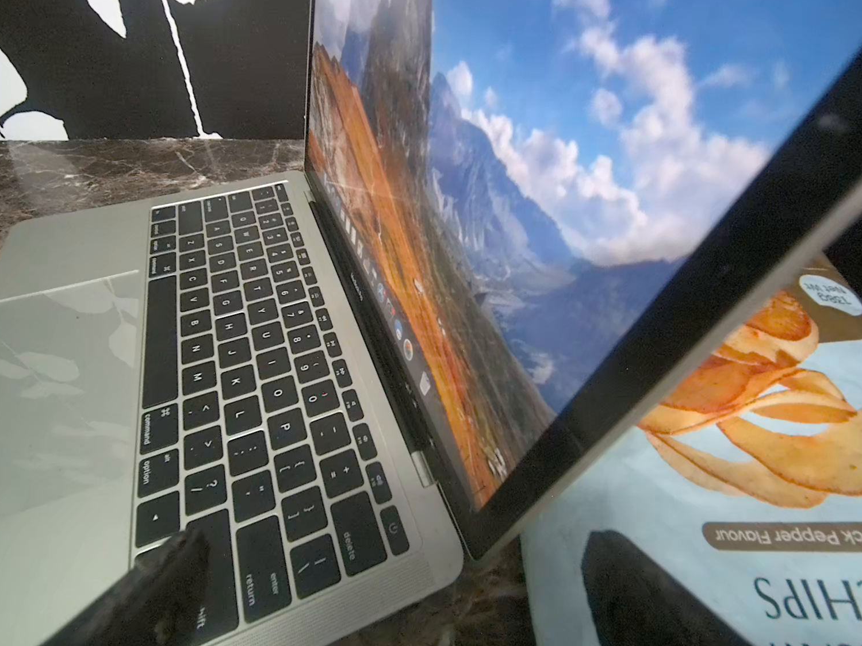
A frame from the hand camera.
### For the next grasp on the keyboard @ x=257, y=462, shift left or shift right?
left

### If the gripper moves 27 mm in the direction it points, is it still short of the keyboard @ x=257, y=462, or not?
Yes

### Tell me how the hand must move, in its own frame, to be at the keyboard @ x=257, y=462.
Left by 61 mm, down by 41 mm and forward by 66 mm

